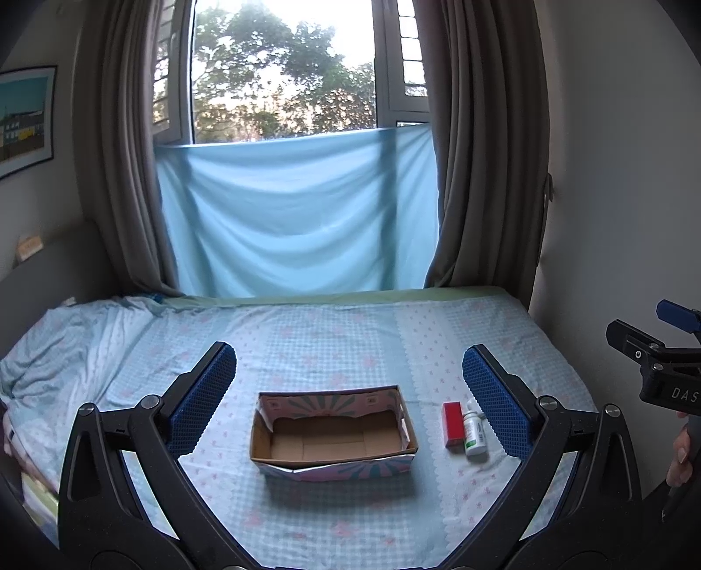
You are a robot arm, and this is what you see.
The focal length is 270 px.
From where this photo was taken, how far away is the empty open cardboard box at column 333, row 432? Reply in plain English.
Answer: The empty open cardboard box at column 333, row 432 has a depth from the camera of 52.4 centimeters.
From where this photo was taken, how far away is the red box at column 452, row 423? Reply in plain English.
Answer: The red box at column 452, row 423 has a depth from the camera of 48.7 centimeters.
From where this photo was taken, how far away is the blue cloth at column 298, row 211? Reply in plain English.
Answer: The blue cloth at column 298, row 211 has a depth from the camera of 110.8 centimeters.
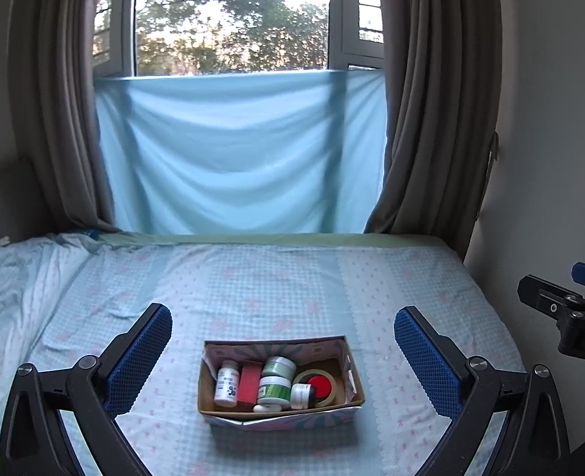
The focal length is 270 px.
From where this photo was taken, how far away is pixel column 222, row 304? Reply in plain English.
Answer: Pixel column 222, row 304 has a depth from the camera of 72.0 centimeters.
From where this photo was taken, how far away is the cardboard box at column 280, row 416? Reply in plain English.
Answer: The cardboard box at column 280, row 416 has a depth from the camera of 39.9 centimeters.
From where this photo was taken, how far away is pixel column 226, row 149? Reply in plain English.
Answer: Pixel column 226, row 149 has a depth from the camera of 102.4 centimeters.
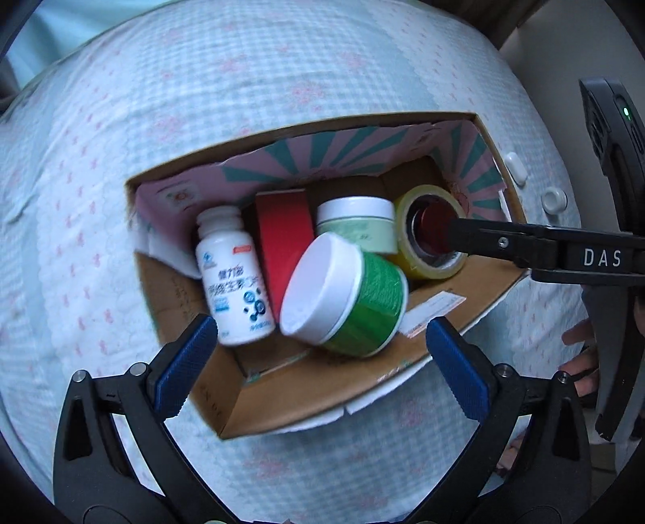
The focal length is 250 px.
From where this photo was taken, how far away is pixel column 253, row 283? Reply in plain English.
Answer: Pixel column 253, row 283 has a depth from the camera of 17.5 centimeters.
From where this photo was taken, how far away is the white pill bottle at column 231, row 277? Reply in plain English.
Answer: The white pill bottle at column 231, row 277 has a depth from the camera of 16.7 centimeters.
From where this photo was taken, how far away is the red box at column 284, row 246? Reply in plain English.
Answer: The red box at column 284, row 246 has a depth from the camera of 18.5 centimeters.
